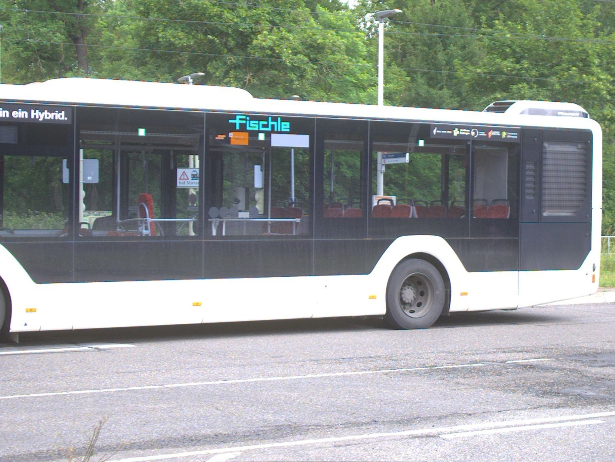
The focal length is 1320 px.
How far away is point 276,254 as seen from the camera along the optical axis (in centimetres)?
1588

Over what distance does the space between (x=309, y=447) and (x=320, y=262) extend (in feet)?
25.3

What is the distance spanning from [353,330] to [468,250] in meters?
1.90

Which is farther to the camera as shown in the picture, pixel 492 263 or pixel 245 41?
pixel 245 41

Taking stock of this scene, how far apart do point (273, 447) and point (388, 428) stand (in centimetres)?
118

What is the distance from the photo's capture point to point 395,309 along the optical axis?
16.9 metres

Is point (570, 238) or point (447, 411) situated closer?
point (447, 411)

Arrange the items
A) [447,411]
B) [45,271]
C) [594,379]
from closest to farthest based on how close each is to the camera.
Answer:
[447,411] → [594,379] → [45,271]

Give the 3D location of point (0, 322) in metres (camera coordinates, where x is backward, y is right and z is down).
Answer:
(-14.21, -3.31, 0.98)

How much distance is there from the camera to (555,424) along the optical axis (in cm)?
961

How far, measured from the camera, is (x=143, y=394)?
11209mm

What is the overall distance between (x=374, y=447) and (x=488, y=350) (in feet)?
21.5

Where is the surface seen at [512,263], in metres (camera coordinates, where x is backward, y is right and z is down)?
(-17.87, 2.79, 0.44)

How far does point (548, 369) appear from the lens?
515 inches

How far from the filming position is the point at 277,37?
42080mm

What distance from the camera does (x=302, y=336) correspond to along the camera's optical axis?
1633cm

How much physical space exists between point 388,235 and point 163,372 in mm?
4832

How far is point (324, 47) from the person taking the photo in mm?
43836

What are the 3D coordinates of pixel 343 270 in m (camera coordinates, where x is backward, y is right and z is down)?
(-16.37, 0.45, 0.48)

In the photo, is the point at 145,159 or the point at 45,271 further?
the point at 145,159

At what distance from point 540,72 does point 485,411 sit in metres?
44.6

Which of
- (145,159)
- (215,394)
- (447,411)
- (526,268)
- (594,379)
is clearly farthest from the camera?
(526,268)

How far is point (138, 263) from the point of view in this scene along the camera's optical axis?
49.2ft
